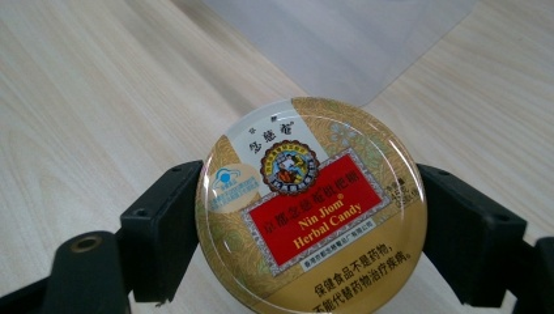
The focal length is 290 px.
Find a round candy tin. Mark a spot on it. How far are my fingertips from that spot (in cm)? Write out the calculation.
Where the fingertips would meet: pixel (299, 173), depth ≈ 11.2 cm
Round candy tin: pixel (312, 207), depth ≈ 7.2 cm
Forward = object depth − fingertip depth = 7.2 − 11.2 = -4.0 cm
Right of the fingertips ≈ 0.0 cm
Down from the fingertips ≈ 0.6 cm
Total distance = √(forward² + right² + down²) = √((-4.0)² + 0.0² + 0.6²) = 4.0 cm
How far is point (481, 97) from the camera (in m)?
0.202
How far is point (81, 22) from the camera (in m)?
0.221
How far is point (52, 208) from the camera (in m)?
0.167
